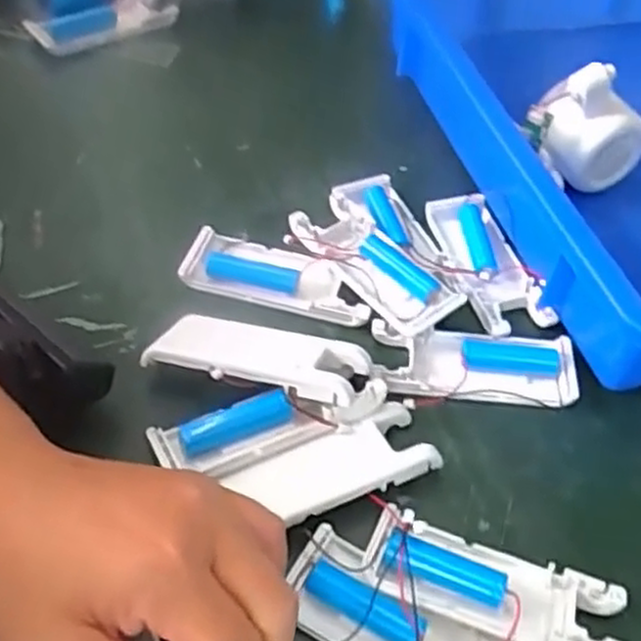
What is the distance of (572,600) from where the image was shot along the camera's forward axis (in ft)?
1.030

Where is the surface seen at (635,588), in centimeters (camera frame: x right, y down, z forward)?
(13.6, 11.5, 32.2)

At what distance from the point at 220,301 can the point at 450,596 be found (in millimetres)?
196

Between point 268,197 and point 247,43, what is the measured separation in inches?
8.04

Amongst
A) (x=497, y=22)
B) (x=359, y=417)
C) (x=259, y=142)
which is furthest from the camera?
(x=497, y=22)

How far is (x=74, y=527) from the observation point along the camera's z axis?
257 millimetres

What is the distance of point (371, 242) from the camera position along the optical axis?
418mm

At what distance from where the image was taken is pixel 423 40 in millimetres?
459

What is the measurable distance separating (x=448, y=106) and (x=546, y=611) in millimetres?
307

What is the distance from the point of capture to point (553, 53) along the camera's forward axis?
60.5 cm

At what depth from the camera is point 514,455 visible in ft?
1.201

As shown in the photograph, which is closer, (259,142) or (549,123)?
(549,123)

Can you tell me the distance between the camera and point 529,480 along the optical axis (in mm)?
357

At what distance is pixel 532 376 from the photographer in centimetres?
38.6

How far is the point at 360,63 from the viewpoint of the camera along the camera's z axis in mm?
592

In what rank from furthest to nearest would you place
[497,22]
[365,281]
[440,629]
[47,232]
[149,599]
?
1. [497,22]
2. [47,232]
3. [365,281]
4. [440,629]
5. [149,599]

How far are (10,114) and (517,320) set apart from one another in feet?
1.170

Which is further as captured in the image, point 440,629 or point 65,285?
point 65,285

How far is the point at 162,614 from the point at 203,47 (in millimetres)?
457

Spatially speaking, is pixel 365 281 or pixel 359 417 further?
pixel 365 281

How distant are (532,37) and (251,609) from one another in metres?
0.502

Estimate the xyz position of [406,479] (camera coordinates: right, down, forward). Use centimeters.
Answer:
(3.9, 7.1, 34.5)

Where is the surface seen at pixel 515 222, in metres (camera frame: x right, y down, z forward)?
(0.118, -0.059, 0.449)
